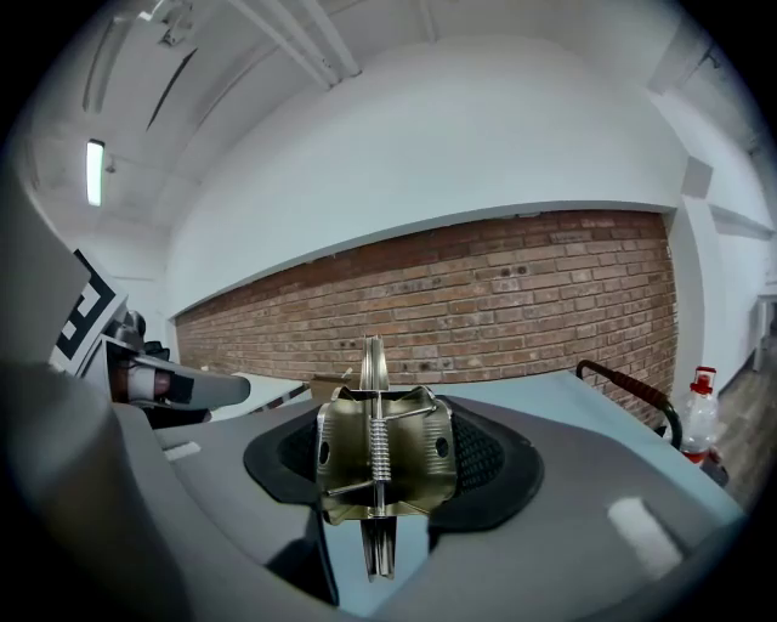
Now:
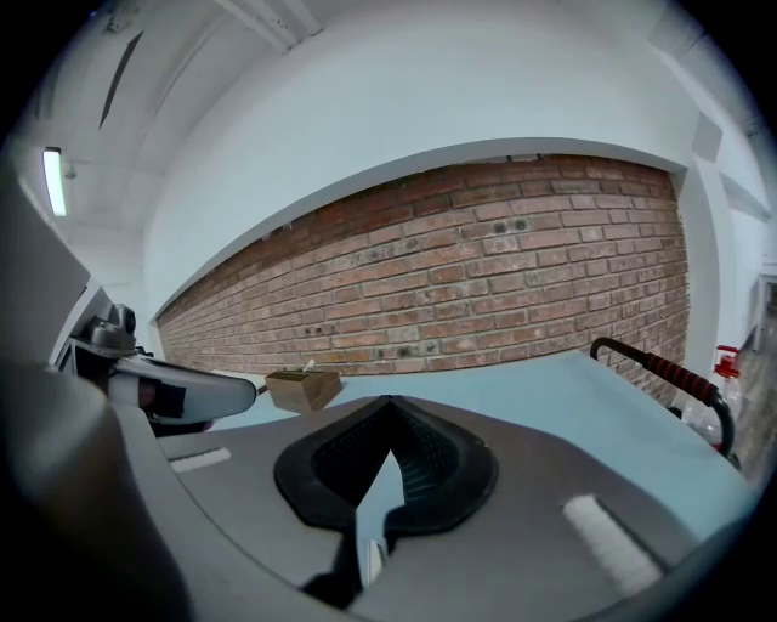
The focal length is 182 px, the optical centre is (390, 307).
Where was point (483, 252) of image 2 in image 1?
[491, 290]
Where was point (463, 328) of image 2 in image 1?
[473, 349]
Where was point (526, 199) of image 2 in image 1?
[528, 249]
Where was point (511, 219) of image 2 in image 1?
[515, 265]
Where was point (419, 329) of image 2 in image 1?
[438, 349]
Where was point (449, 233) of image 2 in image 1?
[466, 275]
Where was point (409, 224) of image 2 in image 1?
[435, 265]
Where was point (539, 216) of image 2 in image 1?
[538, 263]
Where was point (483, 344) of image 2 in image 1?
[488, 363]
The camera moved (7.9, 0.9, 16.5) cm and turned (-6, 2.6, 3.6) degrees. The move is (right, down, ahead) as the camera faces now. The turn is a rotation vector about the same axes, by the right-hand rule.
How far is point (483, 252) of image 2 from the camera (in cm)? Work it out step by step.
Match in image 1: (491, 290)
Lens distortion: too large to triangulate
Depth ≈ 51.9 cm
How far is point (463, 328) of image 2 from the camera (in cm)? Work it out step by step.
Match in image 1: (473, 349)
Lens distortion: small
With the camera's turn undone = (473, 349) rotated by (6, -2.6, -3.6) degrees = (464, 324)
Disparity in y = 324 − 328 = -4 px, too small to triangulate
Depth ≈ 56.6 cm
